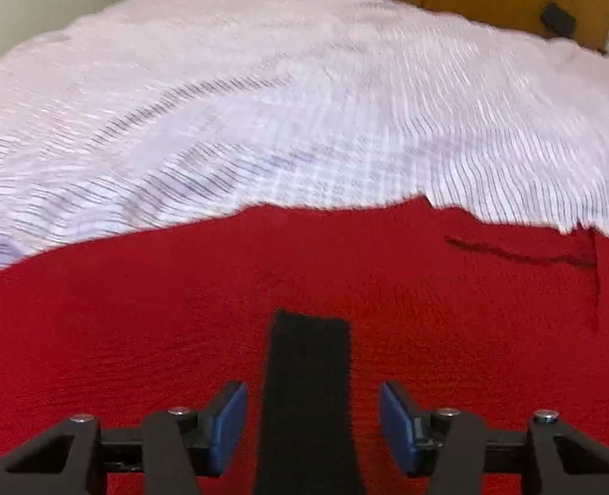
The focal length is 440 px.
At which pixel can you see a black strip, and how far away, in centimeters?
[309,402], 16.8 centimeters

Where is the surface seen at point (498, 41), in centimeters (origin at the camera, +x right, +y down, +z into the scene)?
(46.9, -51.9, 94.5)

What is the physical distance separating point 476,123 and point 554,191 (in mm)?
127

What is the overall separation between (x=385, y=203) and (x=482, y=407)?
0.167m

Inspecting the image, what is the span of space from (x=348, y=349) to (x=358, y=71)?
45.8 cm

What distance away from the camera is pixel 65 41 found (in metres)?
0.689

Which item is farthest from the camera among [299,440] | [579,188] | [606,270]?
[579,188]

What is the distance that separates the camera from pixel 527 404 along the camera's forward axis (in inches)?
7.23

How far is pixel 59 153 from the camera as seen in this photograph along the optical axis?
13.37 inches

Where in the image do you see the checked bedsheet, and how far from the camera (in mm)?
[256, 94], 454 mm

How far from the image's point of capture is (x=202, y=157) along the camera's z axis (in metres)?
0.336

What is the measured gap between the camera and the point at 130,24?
2.464 ft

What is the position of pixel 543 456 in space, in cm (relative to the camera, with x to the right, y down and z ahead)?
(4.9, 4.1, 7.4)

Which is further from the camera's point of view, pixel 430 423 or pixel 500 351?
pixel 500 351

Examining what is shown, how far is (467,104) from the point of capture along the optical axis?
1.624ft

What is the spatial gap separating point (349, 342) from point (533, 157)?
309 mm

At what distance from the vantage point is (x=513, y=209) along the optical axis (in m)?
0.324

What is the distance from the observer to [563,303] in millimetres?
242

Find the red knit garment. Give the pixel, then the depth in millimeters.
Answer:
(256, 295), 225 millimeters

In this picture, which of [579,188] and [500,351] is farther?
[579,188]
